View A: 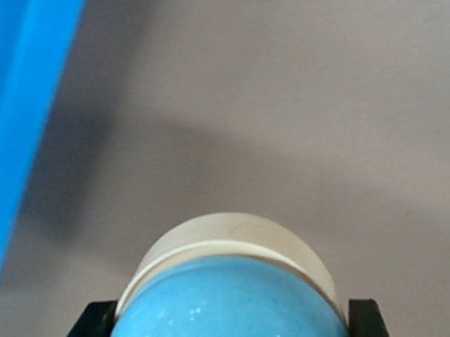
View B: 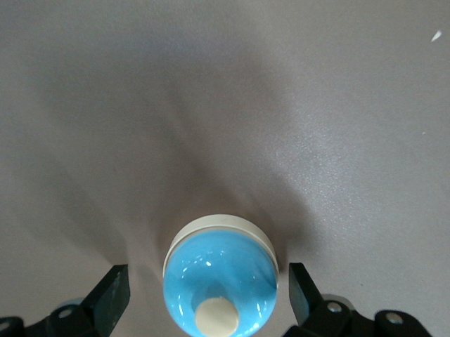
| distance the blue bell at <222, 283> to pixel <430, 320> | 13.7 cm |
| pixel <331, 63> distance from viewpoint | 13.4 cm |
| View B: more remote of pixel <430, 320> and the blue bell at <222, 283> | pixel <430, 320> |
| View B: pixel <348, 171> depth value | 14.5 cm |
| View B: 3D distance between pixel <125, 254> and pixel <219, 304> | 7.1 cm |
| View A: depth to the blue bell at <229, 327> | 12.4 cm |
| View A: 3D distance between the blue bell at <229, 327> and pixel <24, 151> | 10.7 cm |
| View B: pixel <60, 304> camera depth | 16.9 cm |
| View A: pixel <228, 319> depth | 12.5 cm |
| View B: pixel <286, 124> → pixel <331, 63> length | 3.7 cm |
